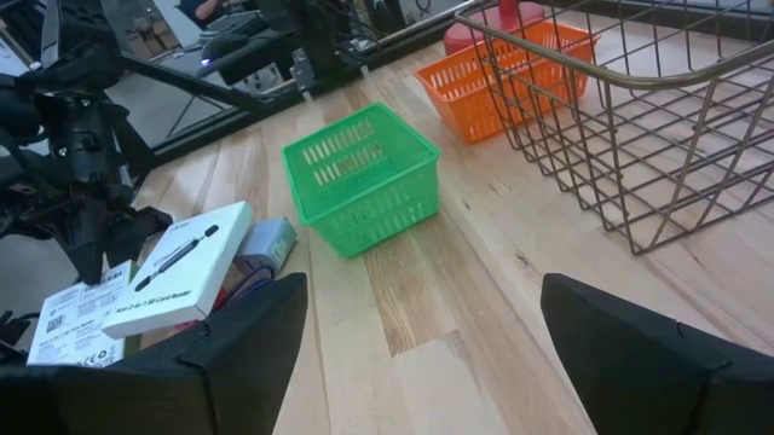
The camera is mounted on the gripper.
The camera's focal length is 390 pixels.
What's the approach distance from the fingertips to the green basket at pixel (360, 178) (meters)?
Approx. 0.31m.
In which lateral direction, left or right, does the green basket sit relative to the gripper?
Left.
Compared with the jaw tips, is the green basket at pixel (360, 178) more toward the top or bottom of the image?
Top.
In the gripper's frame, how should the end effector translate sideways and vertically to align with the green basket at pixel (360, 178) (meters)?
Left 0.04m; down 0.05m.
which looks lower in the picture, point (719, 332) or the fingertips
Point (719, 332).
